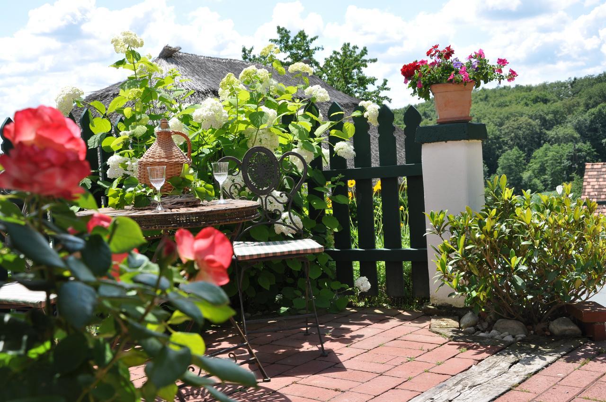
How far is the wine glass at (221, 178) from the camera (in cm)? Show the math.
Opposite edges: (220, 161), (221, 204)
Real span ≈ 21.8 cm
Apparent span = √((221 - 220)² + (204 - 161)²) = 43 px
Focal length ≈ 590 px
Depth = focal length · real span / apparent span = 590 · 21.8 / 43 = 299.1 cm
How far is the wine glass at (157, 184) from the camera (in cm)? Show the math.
Opposite edges: (157, 165), (157, 211)
Real span ≈ 20.8 cm
Apparent span = 211 - 165 = 46 px
Depth = focal length · real span / apparent span = 590 · 20.8 / 46 = 266.8 cm
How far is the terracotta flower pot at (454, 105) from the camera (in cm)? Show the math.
Opposite edges: (430, 88), (473, 88)
Real span ≈ 26.6 cm
Apparent span = 473 - 430 = 43 px
Depth = focal length · real span / apparent span = 590 · 26.6 / 43 = 365.0 cm
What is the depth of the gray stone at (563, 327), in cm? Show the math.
Opposite edges: (548, 329), (580, 330)
Real span ≈ 16.7 cm
Apparent span = √((580 - 548)² + (330 - 329)²) = 32 px
Depth = focal length · real span / apparent span = 590 · 16.7 / 32 = 307.9 cm
